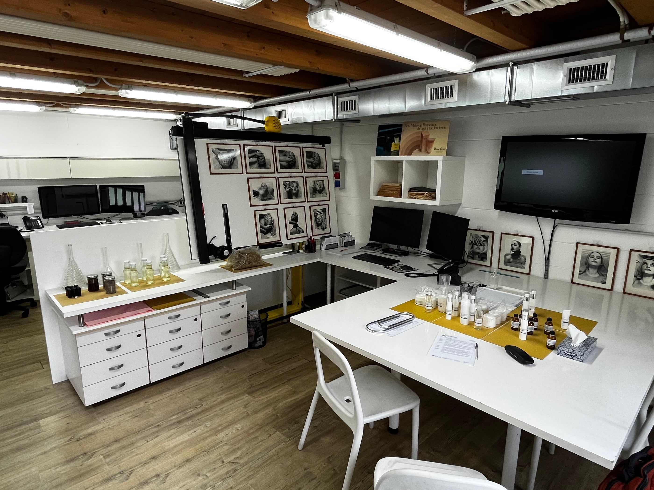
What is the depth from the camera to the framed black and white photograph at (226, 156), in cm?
339.3
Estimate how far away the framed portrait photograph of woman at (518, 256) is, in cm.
320.7
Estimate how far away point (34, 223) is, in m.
5.10
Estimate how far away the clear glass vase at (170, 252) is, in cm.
340.6
